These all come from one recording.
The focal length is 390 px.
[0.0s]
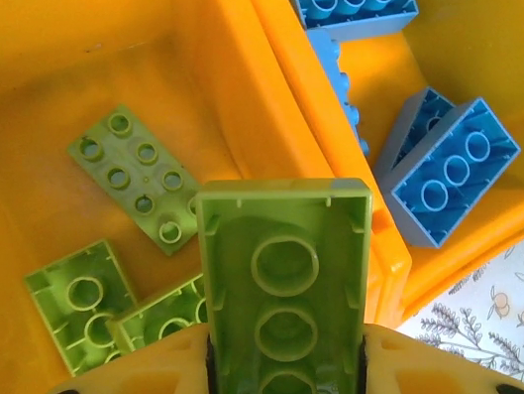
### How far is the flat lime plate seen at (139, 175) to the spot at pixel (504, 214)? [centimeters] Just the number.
16.6

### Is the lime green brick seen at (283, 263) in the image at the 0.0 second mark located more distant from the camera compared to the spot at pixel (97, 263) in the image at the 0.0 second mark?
no

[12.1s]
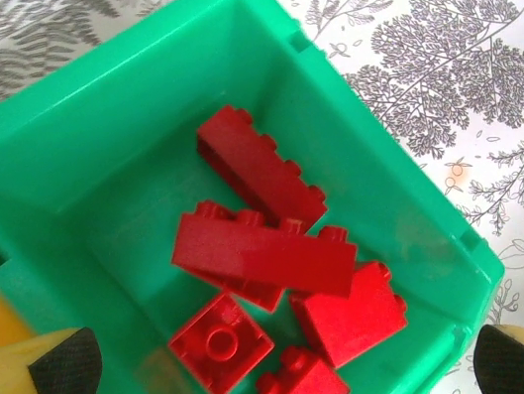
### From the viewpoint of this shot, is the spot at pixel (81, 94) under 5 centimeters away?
no

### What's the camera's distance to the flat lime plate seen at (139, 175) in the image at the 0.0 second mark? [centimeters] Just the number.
16.9

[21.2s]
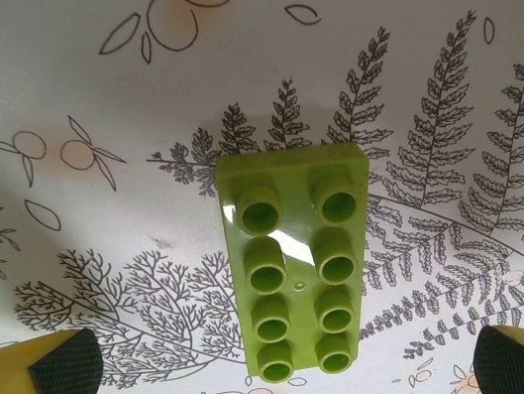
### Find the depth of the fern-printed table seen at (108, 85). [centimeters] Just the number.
7.5

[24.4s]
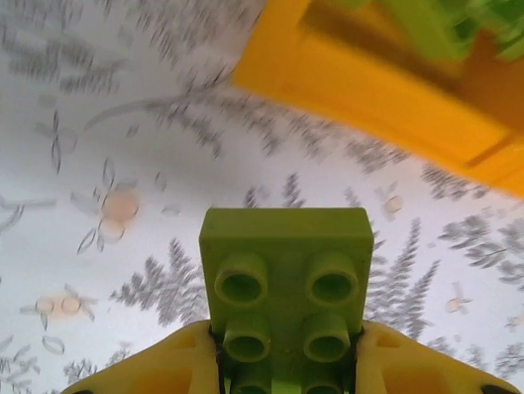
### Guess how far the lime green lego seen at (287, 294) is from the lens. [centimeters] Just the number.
7.7

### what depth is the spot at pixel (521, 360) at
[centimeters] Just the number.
23.2

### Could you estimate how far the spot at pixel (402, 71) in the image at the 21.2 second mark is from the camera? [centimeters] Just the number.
8.0

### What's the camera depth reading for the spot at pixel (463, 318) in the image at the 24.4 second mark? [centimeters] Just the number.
21.3

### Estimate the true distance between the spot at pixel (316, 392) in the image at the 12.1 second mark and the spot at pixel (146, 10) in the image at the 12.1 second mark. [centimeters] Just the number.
20.3

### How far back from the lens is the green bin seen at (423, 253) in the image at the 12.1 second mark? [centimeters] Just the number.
14.4

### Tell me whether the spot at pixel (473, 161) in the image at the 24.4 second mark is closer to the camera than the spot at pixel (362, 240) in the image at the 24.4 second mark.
no

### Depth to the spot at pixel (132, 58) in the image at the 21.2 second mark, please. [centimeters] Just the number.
7.4

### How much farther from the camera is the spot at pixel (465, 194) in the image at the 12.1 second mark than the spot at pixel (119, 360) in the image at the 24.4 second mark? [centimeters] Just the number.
5.6

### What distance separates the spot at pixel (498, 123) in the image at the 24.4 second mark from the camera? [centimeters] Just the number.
14.3

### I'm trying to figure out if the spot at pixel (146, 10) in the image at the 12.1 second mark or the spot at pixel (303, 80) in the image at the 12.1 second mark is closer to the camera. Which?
spot at pixel (303, 80) in the image at the 12.1 second mark

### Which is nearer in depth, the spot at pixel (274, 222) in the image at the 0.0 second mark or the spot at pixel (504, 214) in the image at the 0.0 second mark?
spot at pixel (274, 222) in the image at the 0.0 second mark

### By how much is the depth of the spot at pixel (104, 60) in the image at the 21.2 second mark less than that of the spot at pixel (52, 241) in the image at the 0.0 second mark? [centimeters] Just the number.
9.4

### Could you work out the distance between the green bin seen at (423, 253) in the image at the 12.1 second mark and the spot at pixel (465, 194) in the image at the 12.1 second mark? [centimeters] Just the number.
9.5

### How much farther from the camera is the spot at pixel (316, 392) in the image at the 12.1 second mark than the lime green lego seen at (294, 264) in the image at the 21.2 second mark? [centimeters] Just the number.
6.3

